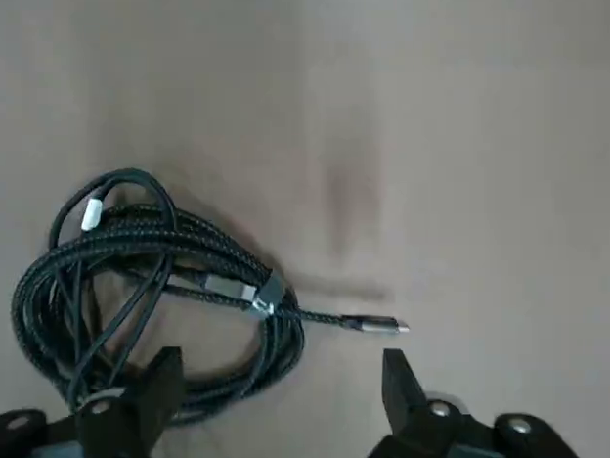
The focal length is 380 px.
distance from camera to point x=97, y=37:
19.1 cm.
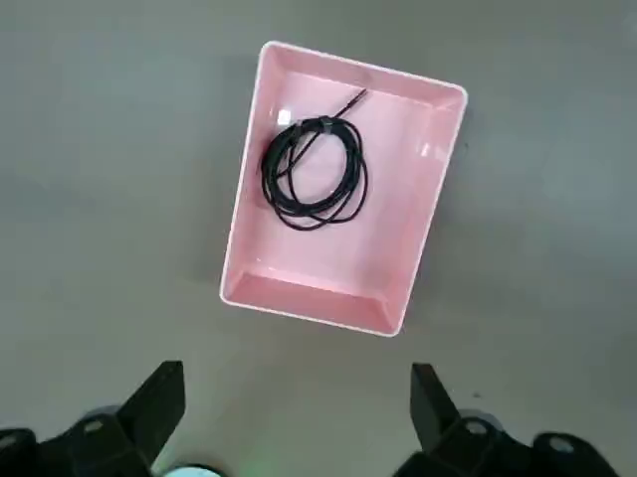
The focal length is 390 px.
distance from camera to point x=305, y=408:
65.4 cm.
